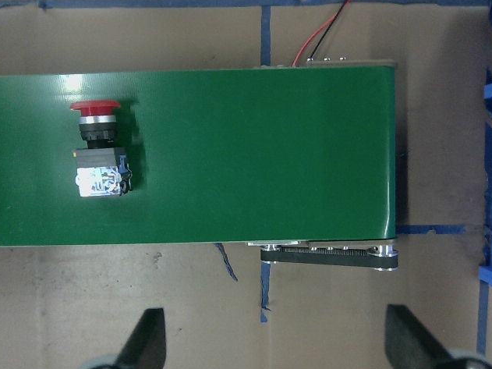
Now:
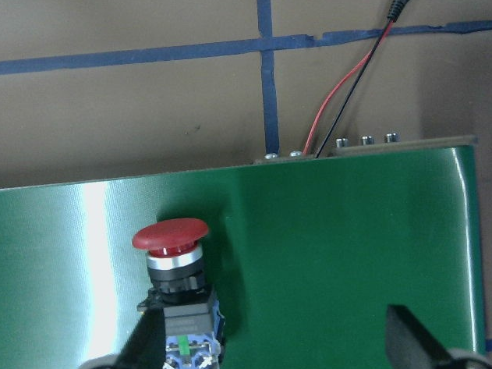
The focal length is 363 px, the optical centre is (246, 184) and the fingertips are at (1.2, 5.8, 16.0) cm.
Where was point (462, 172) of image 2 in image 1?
[385, 86]
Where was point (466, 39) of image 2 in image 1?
[405, 8]
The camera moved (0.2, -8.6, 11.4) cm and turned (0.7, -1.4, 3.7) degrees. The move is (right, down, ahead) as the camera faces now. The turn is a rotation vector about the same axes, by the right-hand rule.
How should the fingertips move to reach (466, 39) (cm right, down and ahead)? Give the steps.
In image 1: (405, 8)
Lens distortion: small
With the camera's turn undone = (405, 8) rotated by (-0.7, 1.4, -3.7) degrees = (403, 1)
Shift in x = 403 - 466 = -63 px
Pixels from centre = 403 - 246 = 157 px
Depth = (focal length · move right - pixels from centre · move ahead) / shift = (363 · 0.2 - 157 · 11.4) / (-63) = (72.6 - 1789.8) / (-63) = -1717.2 / (-63) = 27.3 cm
Right of the camera ≈ 16.7 cm
Down from the camera ≈ -11.0 cm
Offset = (right, down, depth) - fingertips = (16.7, -11.0, 27.3) - (1.2, 5.8, 16.0) = (15.5, -16.8, 11.3) cm
Between the fingers? no
